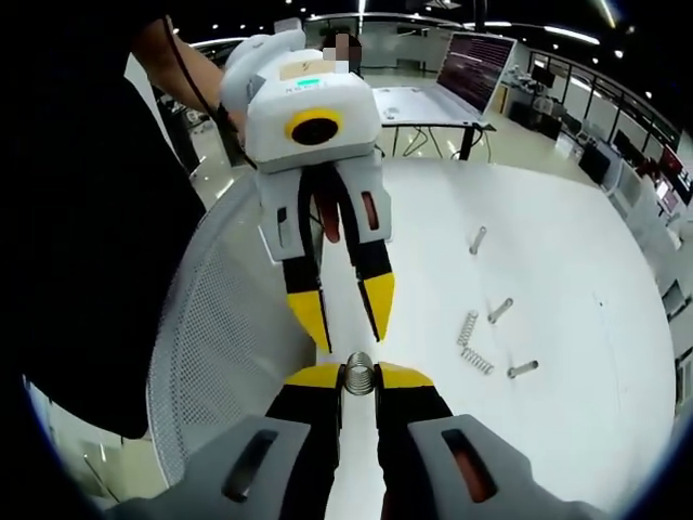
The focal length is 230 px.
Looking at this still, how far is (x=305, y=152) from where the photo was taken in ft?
0.37

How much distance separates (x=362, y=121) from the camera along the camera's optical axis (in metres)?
0.10

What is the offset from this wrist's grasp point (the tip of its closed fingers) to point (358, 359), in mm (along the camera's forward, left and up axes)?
(-5, 2, 9)

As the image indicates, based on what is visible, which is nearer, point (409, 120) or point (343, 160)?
point (343, 160)

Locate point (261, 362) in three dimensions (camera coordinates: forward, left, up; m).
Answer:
(0.275, 0.129, -0.134)

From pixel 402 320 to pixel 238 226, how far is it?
0.25 meters

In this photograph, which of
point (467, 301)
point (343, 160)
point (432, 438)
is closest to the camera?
point (432, 438)

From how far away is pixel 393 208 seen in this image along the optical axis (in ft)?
1.44

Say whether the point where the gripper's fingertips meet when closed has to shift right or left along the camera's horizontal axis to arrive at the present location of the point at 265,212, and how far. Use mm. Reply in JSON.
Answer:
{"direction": "left", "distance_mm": 62}

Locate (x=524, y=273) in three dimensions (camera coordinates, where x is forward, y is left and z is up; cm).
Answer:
(33.4, -30.7, -1.6)

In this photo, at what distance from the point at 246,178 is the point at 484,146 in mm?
2952

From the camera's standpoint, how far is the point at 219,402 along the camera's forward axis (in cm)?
18.9

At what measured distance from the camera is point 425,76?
13.337 feet

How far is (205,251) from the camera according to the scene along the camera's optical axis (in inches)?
8.70

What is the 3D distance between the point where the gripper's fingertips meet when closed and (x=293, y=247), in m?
0.09

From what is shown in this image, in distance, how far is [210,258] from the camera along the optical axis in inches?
8.98

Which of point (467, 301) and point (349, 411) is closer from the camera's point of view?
point (349, 411)

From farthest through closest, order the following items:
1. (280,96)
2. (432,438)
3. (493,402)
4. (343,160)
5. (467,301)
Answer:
1. (467,301)
2. (493,402)
3. (343,160)
4. (280,96)
5. (432,438)

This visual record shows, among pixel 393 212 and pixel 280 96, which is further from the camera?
pixel 393 212

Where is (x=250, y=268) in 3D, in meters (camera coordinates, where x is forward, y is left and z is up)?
(0.286, 0.141, -0.005)

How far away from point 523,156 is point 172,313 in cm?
344.5

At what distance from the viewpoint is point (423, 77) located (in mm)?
4098

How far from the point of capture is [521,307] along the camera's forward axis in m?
0.30

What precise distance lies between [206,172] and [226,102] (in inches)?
112.28

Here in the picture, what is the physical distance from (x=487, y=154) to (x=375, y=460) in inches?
113.58

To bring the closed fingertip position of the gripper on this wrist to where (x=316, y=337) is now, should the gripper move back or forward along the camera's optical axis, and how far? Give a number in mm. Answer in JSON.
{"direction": "forward", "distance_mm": 20}

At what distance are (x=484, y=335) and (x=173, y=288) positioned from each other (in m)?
0.39
